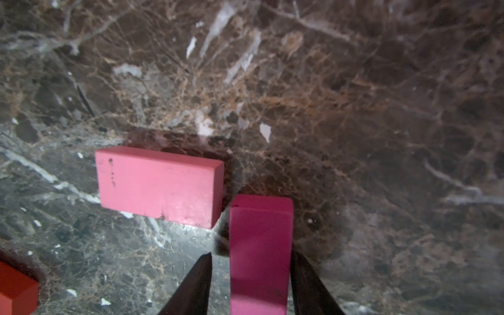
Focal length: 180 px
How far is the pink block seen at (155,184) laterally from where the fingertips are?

Roughly 45 millimeters left for the pink block seen at (155,184).

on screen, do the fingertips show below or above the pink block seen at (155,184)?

In the image, the fingertips are below the pink block seen at (155,184).

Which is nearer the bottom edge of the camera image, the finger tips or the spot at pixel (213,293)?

The spot at pixel (213,293) is nearer the bottom of the camera image than the finger tips.

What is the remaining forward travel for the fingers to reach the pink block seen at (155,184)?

6 millimeters ahead.

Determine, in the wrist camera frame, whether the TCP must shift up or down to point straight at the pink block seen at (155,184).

Up, toward the pink block seen at (155,184).

